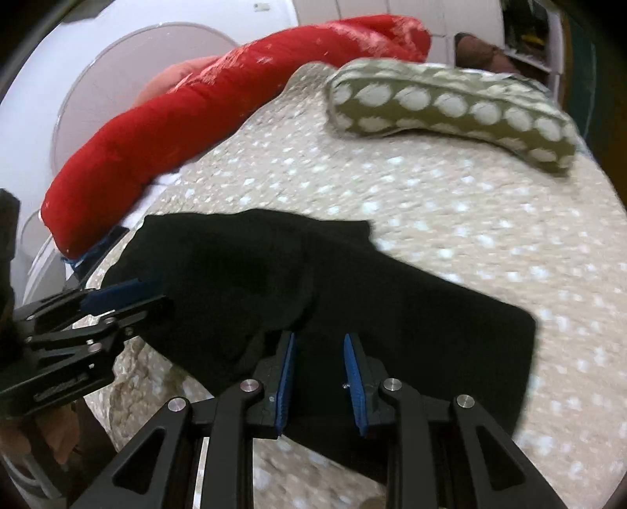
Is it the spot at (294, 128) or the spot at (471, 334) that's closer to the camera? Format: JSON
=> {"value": "spot at (471, 334)"}
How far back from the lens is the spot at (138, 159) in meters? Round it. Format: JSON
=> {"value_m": 0.31}
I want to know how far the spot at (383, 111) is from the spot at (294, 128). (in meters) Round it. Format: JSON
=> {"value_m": 0.19}
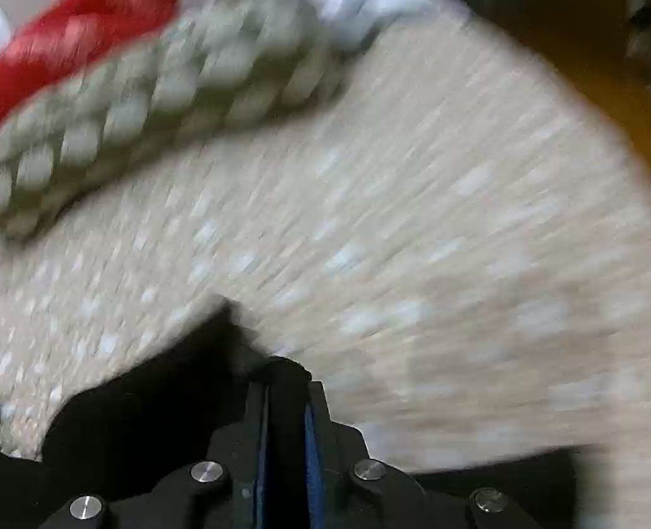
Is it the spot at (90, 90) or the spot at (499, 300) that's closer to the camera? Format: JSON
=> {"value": "spot at (499, 300)"}
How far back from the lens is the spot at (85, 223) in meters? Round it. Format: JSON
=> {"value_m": 0.30}
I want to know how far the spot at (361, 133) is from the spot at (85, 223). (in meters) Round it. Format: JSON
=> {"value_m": 0.25}
